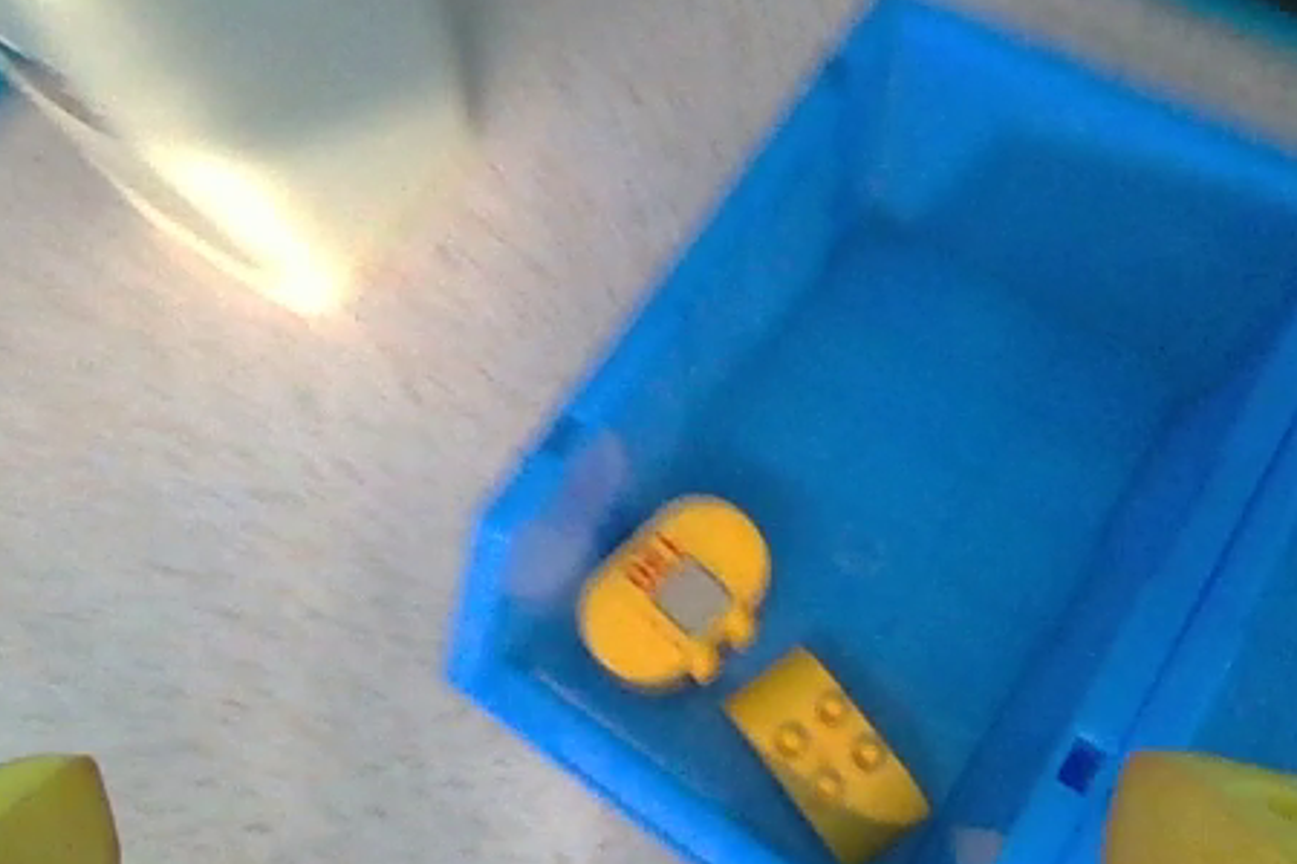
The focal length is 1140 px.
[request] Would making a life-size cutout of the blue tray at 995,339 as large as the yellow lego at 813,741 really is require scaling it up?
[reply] No
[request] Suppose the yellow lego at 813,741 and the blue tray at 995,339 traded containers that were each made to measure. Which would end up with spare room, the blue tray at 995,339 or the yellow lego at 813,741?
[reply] The yellow lego
